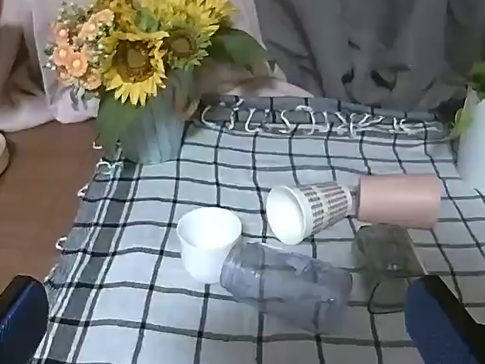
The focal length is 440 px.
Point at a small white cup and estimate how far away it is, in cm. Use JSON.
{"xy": [207, 241], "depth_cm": 47.0}
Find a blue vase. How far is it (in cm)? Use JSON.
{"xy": [152, 132], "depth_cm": 64.0}
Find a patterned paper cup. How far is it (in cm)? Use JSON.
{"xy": [310, 209], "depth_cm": 49.3}
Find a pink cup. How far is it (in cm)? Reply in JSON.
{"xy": [400, 200], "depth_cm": 51.5}
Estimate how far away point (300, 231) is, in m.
0.496
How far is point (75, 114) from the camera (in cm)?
80.1
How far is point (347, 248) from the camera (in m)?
0.511
